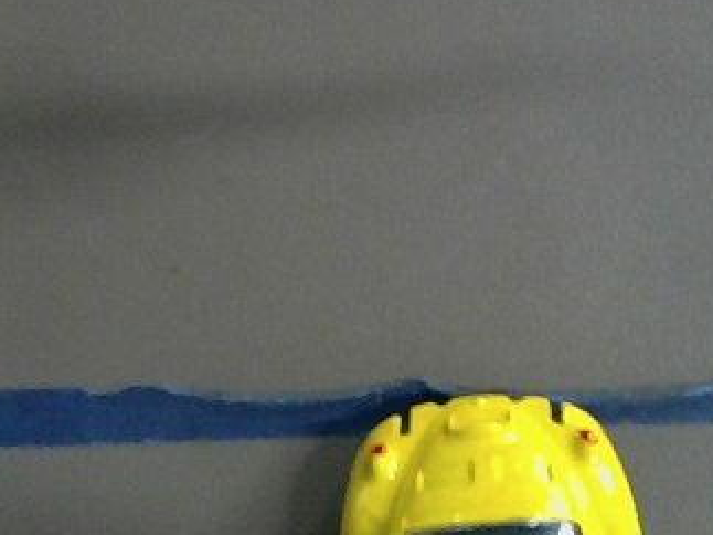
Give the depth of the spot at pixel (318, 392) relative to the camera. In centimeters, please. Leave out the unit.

18.1

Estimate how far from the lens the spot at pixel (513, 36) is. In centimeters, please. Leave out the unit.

18.0

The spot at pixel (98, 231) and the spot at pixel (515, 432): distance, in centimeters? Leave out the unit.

8.4

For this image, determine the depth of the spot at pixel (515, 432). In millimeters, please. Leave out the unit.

152

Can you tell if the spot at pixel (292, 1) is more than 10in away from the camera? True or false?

False.

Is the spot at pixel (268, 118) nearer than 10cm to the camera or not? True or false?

False.

